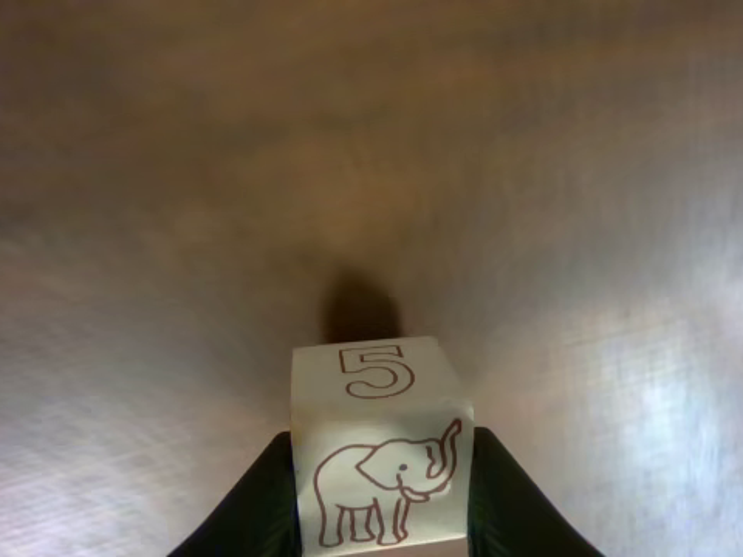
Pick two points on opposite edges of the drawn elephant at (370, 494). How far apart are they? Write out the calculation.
Actual size ~ 2.4 cm
Endpoints: (320, 507), (452, 475)
Size in pixels = sqrt((452 - 320)**2 + (507 - 475)**2) = 136 px
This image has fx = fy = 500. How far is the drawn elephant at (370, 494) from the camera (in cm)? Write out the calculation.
Distance = focal length * actual size / size in pixels = 500 * 2.4 / 136 = 8.8 cm
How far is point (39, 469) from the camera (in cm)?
12.1
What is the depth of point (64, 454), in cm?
12.0
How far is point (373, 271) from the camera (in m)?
0.116
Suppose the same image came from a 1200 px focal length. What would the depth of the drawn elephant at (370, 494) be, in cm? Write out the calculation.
Distance = focal length * actual size / size in pixels = 1200 * 2.4 / 136 = 21.2 cm
